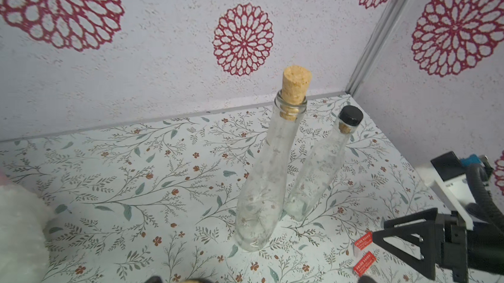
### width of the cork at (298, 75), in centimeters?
A grasp on the cork at (298, 75) requires a jaw opening of about 2.0 cm.

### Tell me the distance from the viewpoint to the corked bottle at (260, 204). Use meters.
The distance between the lens and the corked bottle at (260, 204) is 0.272 m.

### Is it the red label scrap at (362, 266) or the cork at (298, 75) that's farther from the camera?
Ranking the red label scrap at (362, 266) and the cork at (298, 75) by depth, the farther comes out as the red label scrap.

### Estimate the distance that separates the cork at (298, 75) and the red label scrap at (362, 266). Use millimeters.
The actual distance between the cork at (298, 75) and the red label scrap at (362, 266) is close to 406 mm.

